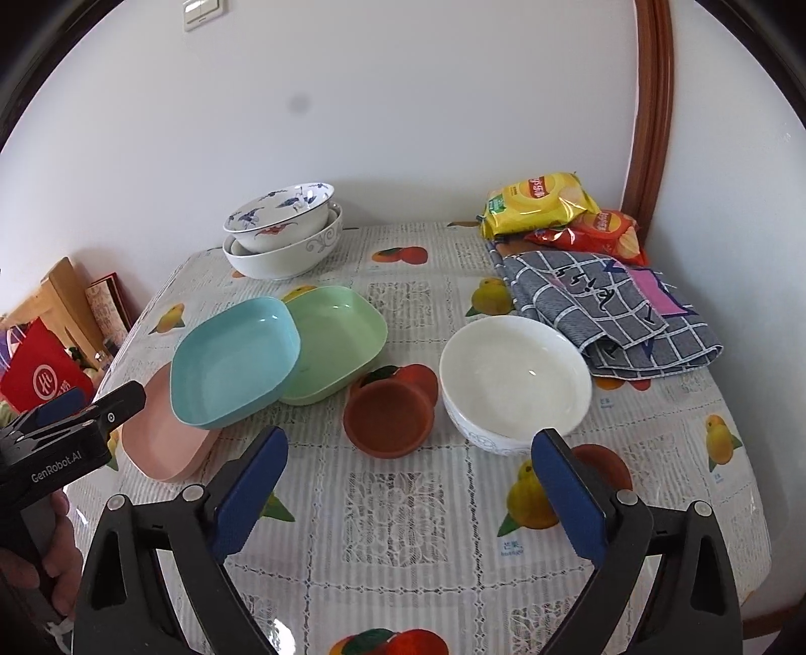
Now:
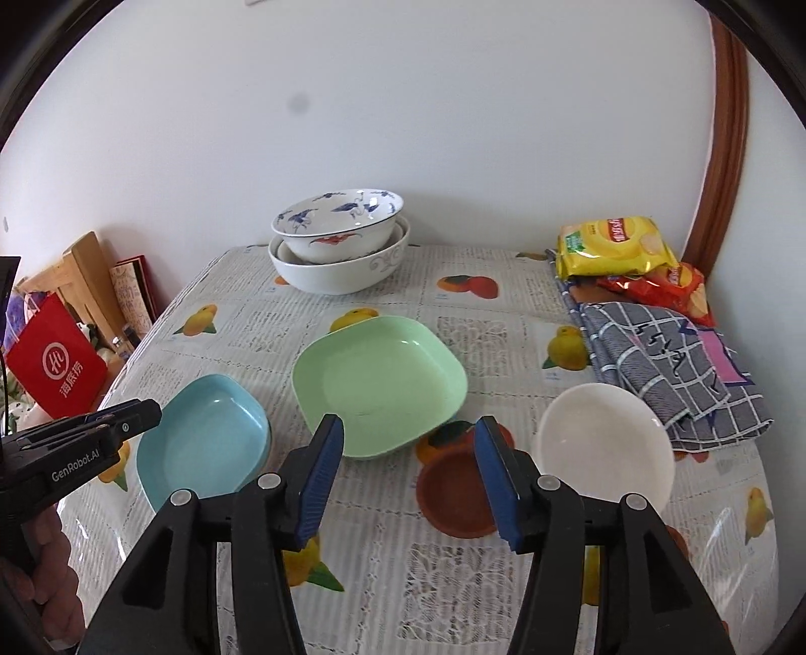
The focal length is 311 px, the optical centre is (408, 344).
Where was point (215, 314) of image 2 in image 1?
[183, 311]
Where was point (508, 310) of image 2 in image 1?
[435, 271]
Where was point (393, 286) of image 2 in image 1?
[332, 265]
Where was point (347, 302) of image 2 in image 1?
[293, 283]
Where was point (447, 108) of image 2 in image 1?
[369, 101]
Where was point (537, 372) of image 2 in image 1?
[460, 319]
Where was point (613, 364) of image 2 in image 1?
[531, 303]
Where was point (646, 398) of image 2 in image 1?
[560, 327]
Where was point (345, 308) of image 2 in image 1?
[291, 288]
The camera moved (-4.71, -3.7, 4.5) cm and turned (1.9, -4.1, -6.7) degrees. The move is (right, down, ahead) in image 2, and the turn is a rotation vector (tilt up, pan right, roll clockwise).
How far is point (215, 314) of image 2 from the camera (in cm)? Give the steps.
Match in image 1: (183, 311)
Lens distortion: too large to triangulate
Depth by eye ≈ 38.4 cm
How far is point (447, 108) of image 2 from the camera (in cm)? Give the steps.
Match in image 1: (369, 101)
Lens distortion: too large to triangulate
Depth by eye ≈ 36.4 cm
